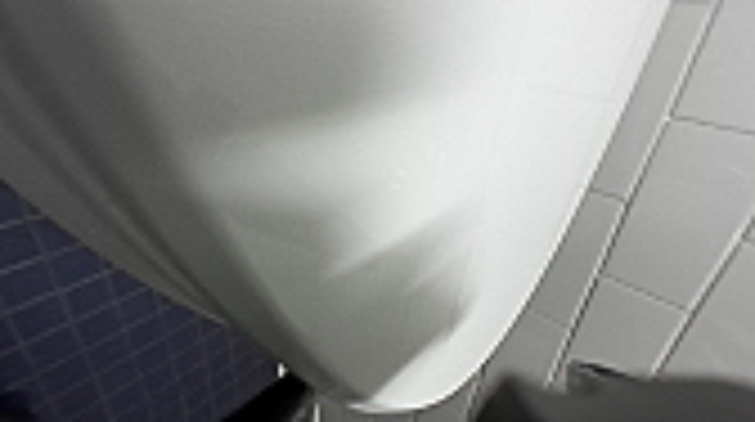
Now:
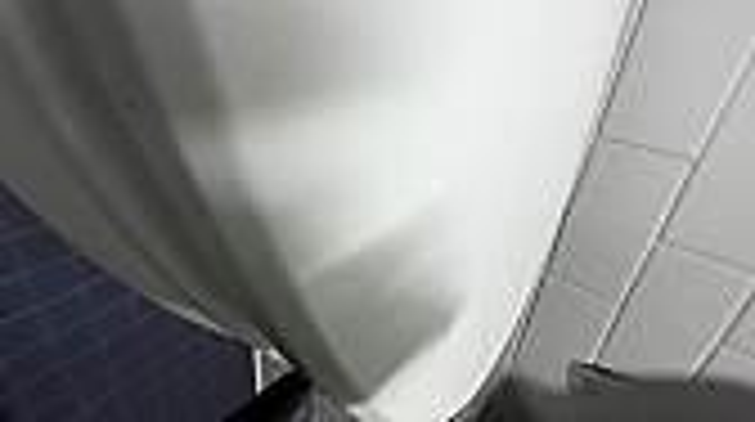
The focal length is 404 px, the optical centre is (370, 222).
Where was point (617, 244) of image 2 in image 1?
[689, 242]
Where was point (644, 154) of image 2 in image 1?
[728, 137]
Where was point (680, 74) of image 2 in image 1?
out of view
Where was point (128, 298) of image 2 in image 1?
[151, 286]
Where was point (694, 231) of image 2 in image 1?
out of view
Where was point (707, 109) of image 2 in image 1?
out of view
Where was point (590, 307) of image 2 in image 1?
[653, 314]
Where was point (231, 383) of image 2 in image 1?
[253, 379]
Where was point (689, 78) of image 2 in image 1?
out of view
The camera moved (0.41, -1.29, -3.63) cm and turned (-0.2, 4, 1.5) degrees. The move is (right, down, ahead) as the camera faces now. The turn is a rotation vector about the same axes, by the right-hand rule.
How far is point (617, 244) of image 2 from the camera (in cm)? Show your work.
Same point in image 1: (689, 242)
Lens distortion: small
Without the rotation = (689, 242) rotated by (0.2, -4, -1.5) degrees = (646, 232)
Parallax in x = 646 - 617 = 29 px
Pixels from centre = 646 - 370 = 276 px
Depth = (focal length * move right - pixels from centre * move ahead) / parallax = (404 * 0.41 - 276 * (-3.63)) / 29 = (165.64 - (-1001.88)) / 29 = 1167.52 / 29 = 40.3 cm
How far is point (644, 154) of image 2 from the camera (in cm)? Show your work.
Same point in image 1: (728, 137)
Lens distortion: small
Without the rotation = (728, 137) rotated by (0.2, -4, -1.5) degrees = (679, 132)
Parallax in x = 679 - 644 = 35 px
Pixels from centre = 679 - 370 = 309 px
Depth = (focal length * move right - pixels from centre * move ahead) / parallax = (404 * 0.41 - 309 * (-3.63)) / 35 = (165.64 - (-1121.67)) / 35 = 1287.31 / 35 = 36.8 cm
